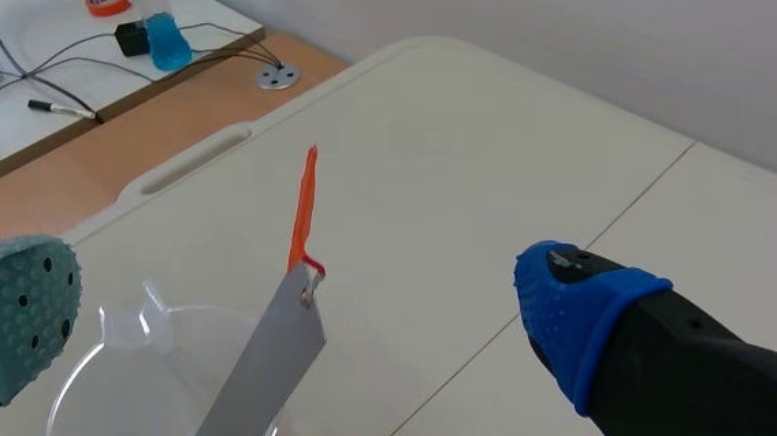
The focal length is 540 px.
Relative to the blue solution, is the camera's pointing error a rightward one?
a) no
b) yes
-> b) yes
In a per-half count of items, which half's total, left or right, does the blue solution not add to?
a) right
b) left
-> a) right
